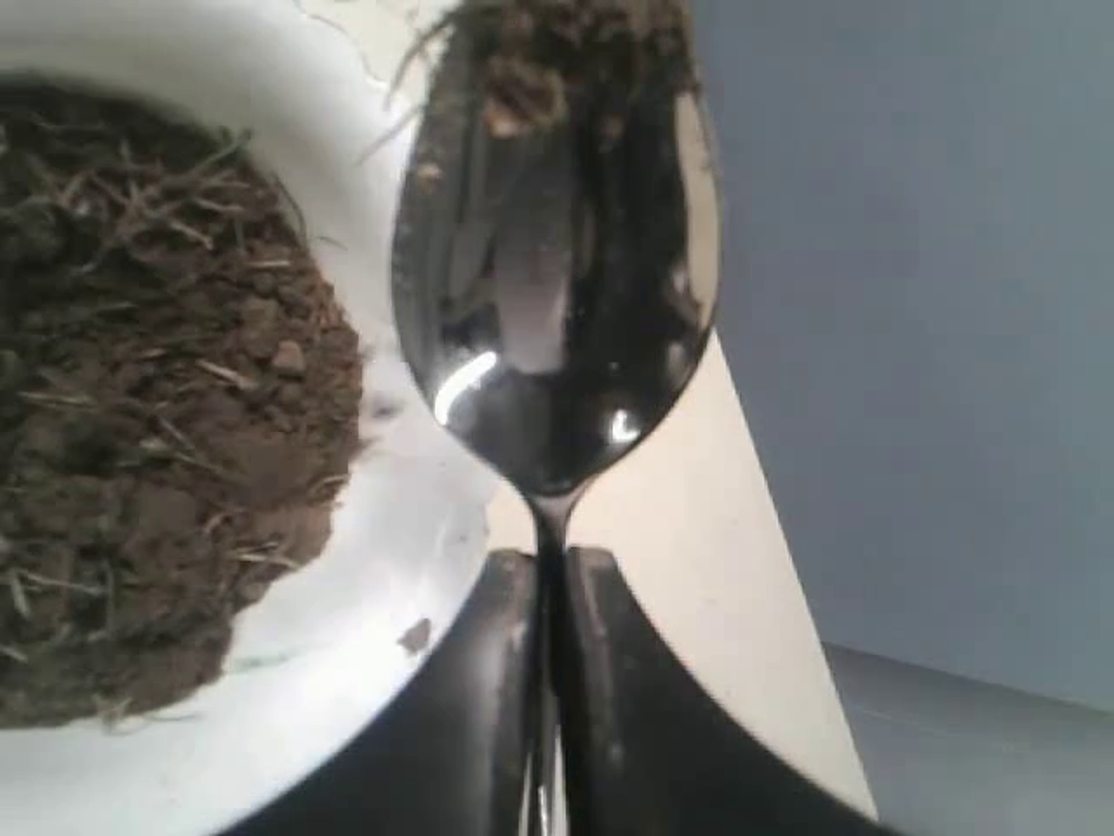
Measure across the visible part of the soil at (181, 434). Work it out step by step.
Actual size ≈ 9.2 cm
Edges: (181, 122), (181, 699)
Apparent size = 699 - 122 = 577 px
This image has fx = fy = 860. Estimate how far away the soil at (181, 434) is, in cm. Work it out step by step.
Distance from the camera = focal length · actual size / apparent size = 860 · 9.2 / 577 = 13.7 cm
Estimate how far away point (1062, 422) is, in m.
0.621
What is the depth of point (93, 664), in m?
0.126
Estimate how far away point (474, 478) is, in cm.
16.1
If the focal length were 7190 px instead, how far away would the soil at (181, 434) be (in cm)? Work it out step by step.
Distance from the camera = focal length · actual size / apparent size = 7190 · 9.2 / 577 = 114.6 cm
